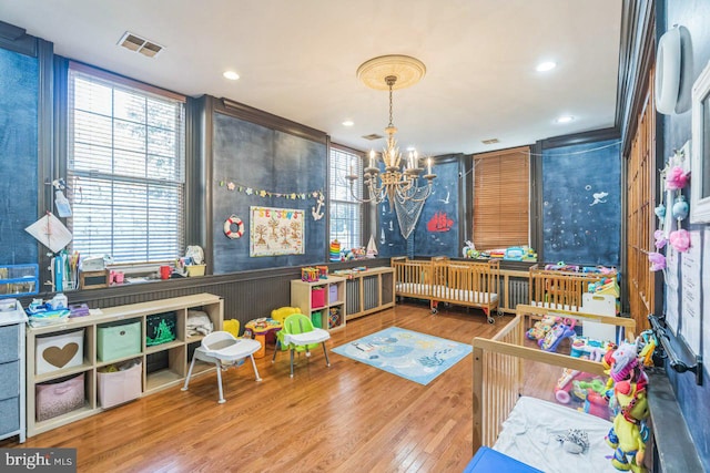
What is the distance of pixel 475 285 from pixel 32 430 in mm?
4770

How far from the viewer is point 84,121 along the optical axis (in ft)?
8.85

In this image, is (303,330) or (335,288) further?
(335,288)

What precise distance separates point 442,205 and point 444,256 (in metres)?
0.93

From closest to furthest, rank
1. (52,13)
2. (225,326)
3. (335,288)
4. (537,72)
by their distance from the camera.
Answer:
(52,13) < (537,72) < (225,326) < (335,288)

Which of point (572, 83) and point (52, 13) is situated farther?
point (572, 83)

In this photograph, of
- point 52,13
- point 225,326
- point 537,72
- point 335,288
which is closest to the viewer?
point 52,13

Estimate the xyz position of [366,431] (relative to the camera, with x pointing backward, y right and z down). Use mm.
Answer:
(-2094, 76, 1273)

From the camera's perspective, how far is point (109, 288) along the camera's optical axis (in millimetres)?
2641

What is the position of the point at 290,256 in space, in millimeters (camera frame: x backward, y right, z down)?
(-4172, -843, 259)

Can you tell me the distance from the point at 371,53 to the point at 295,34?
0.58 m

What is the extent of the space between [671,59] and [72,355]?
3414 mm

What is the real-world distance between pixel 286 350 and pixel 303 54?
2820 mm

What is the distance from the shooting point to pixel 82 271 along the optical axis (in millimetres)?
2520

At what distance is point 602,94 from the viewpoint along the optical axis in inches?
127

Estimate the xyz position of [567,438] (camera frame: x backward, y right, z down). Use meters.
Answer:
(-1.73, 1.14, 1.09)

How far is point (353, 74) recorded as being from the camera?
2.81 meters

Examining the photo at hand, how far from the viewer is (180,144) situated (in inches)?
130

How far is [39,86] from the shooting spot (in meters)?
2.37

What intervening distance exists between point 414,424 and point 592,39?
297 cm

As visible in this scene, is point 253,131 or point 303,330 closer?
point 303,330

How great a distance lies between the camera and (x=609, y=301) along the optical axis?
3439 millimetres

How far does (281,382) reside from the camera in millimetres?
2746
